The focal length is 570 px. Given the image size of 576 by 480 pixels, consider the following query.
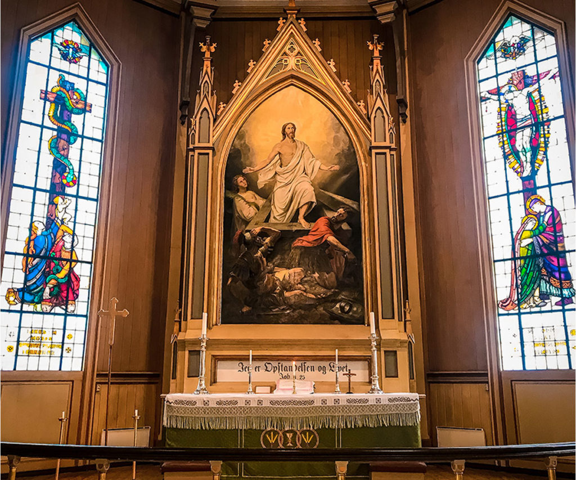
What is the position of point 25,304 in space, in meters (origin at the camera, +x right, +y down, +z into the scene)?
(-3.24, 0.80, 7.09)

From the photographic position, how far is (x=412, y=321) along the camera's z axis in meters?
7.93

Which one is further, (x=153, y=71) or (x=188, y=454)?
(x=153, y=71)

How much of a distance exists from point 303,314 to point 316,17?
4.85 meters

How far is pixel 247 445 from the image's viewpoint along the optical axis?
5.62 m

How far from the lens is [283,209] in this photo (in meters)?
7.92

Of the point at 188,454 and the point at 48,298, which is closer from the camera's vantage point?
the point at 188,454

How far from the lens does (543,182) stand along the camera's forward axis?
7.46 meters

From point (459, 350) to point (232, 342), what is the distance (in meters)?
3.02

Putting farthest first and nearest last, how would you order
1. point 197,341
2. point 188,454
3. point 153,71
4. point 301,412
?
1. point 153,71
2. point 197,341
3. point 301,412
4. point 188,454

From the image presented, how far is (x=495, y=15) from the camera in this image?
8.32 meters

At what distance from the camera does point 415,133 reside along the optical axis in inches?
342

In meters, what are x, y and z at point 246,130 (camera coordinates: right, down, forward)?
(-0.60, -1.58, 8.28)

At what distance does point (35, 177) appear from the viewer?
747 cm

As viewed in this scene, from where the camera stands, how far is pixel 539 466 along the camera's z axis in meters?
6.69

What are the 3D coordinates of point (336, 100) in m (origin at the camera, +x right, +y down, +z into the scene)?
(0.70, -2.01, 8.27)

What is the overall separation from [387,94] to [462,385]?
14.2ft

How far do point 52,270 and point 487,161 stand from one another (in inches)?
239

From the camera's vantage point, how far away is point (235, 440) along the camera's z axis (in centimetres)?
565

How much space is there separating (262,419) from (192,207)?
3.25 metres

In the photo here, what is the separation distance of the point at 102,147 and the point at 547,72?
6.24 metres

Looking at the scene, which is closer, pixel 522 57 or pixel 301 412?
pixel 301 412

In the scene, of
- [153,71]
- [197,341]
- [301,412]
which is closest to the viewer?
[301,412]
